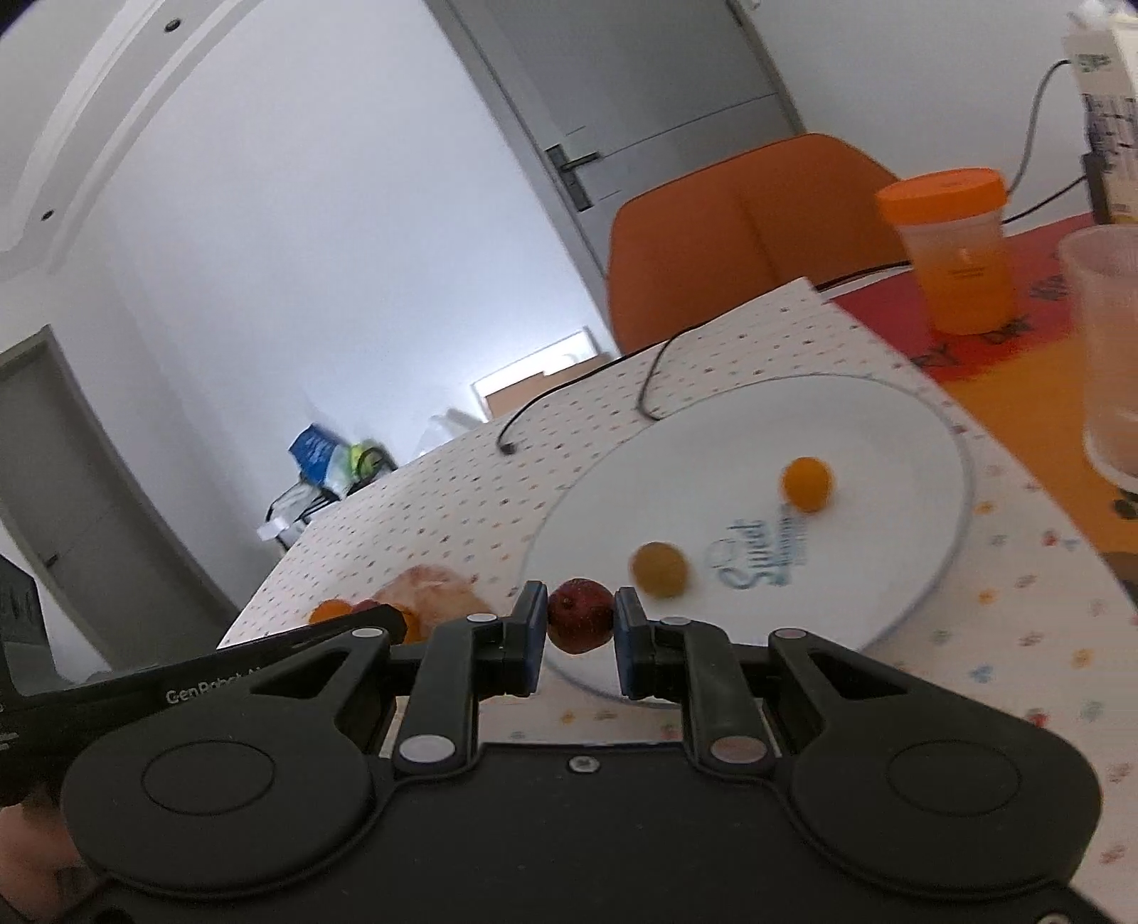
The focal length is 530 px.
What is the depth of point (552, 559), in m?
0.259
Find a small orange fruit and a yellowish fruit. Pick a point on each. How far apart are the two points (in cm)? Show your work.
Small orange fruit: at (806, 483), depth ≈ 22.7 cm
Yellowish fruit: at (659, 568), depth ≈ 22.8 cm
Offset across the image ≈ 7.8 cm
Depth offset = 22.8 - 22.7 = 0.1 cm
Distance = sqrt(offset across the image^2 + depth offset^2) = sqrt(7.8^2 + 0.1^2) = 7.8 cm
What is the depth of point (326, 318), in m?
1.750
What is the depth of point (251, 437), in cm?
201.5
